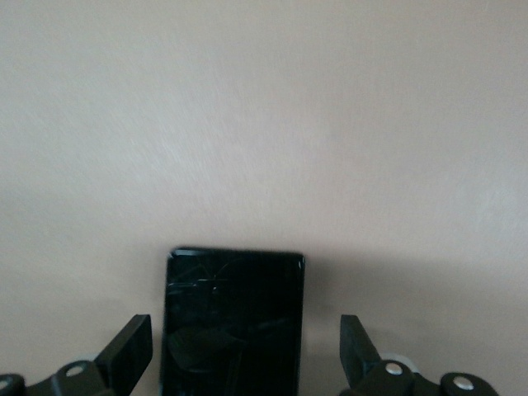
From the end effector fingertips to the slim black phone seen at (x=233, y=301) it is 1.8 centimetres.
